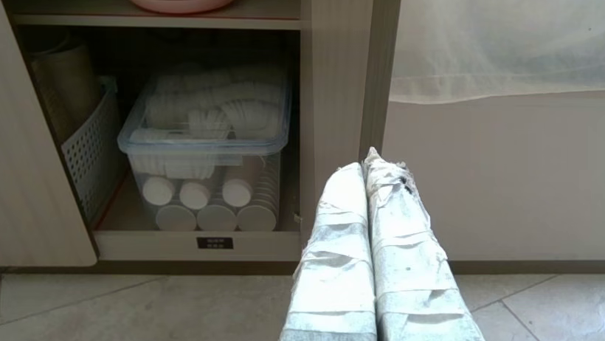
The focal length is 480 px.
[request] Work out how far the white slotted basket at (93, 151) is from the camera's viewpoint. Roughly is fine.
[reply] About 39 in.
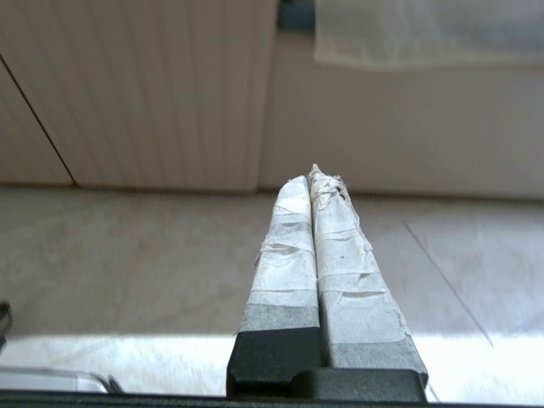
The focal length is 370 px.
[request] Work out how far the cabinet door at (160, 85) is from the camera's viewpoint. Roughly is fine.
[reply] About 24 in.
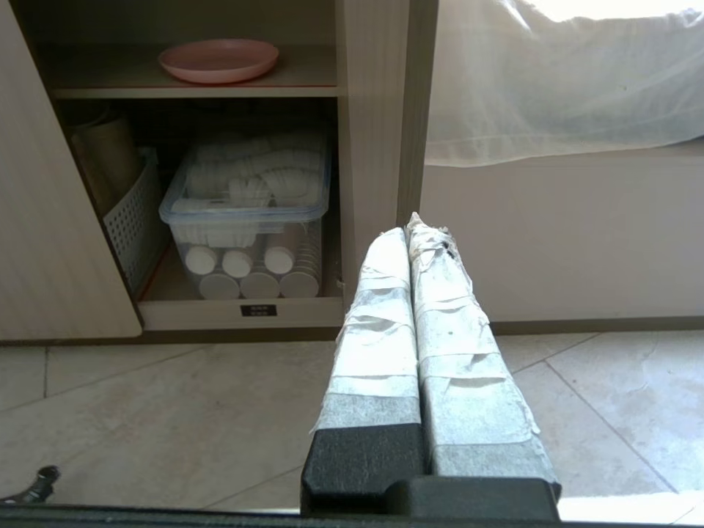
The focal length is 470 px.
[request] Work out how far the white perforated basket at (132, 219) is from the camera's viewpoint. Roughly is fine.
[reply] About 38 in.
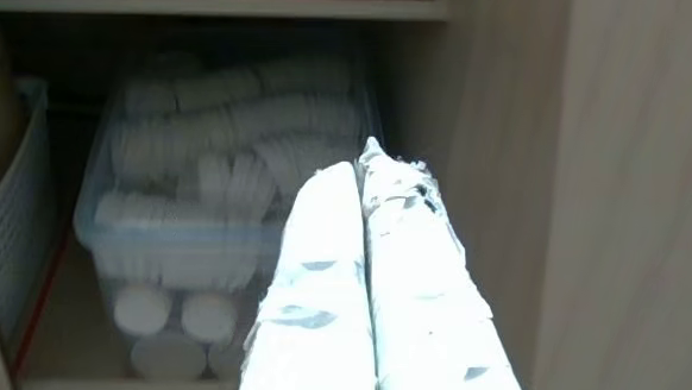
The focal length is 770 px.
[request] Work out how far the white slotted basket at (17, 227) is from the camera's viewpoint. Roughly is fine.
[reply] About 32 in.
